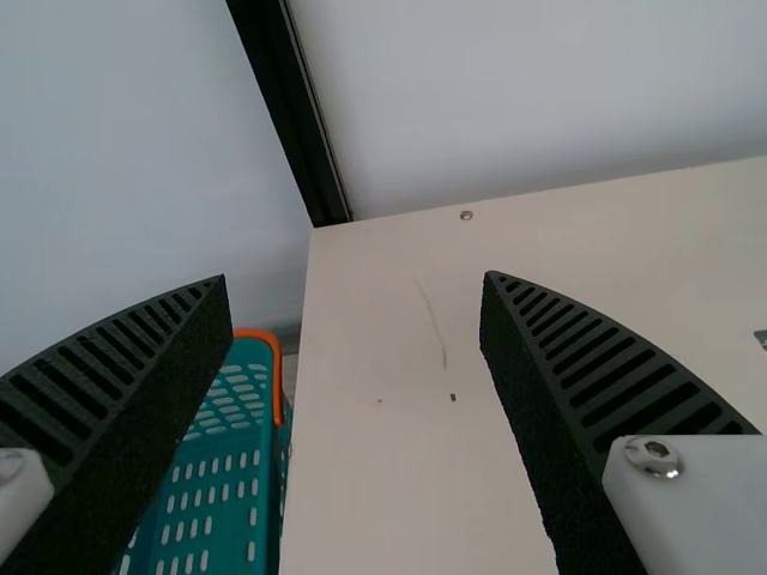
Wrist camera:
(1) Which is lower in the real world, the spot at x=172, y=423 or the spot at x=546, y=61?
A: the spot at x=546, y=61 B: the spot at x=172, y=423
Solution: A
